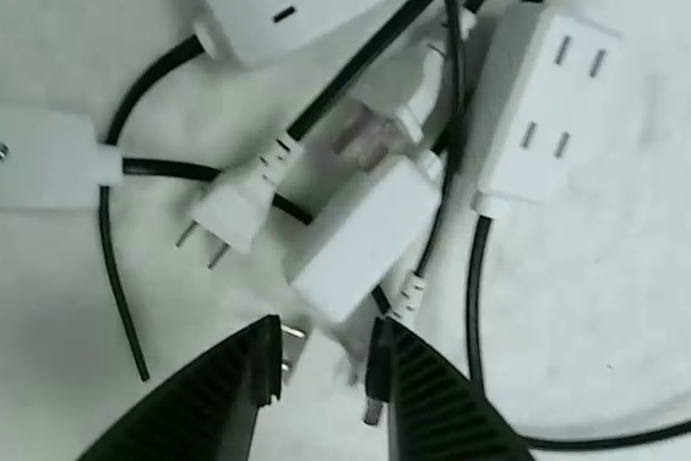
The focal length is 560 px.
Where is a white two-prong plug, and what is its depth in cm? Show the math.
Position in the image: (232, 210)
Edge pixels: (214, 182), (267, 211)
Size in the image = sqrt((267 - 214)^2 + (211 - 182)^2) = 60 px
Physical size: about 1.8 cm
Depth = focal length * physical size / size in the image = 560 * 1.8 / 60 = 16.8 cm
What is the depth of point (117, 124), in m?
0.173
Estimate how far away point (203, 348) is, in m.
0.207
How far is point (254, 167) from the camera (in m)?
0.168
